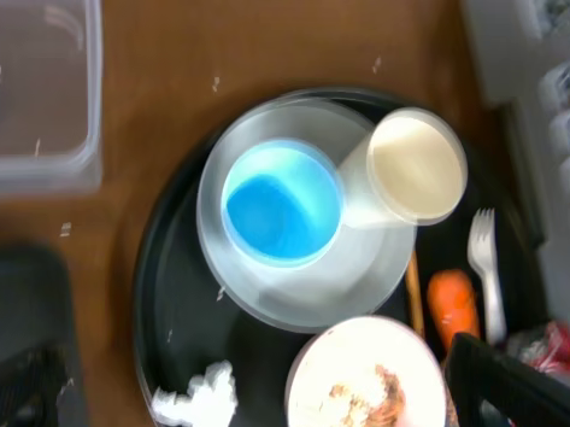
forward fingertip travel left to the black tray located at <193, 331> - 15.8 cm
sensor-to-light blue cup distance - 31.8 cm
TCP lateral offset to the light blue cup - 1.7 cm to the right
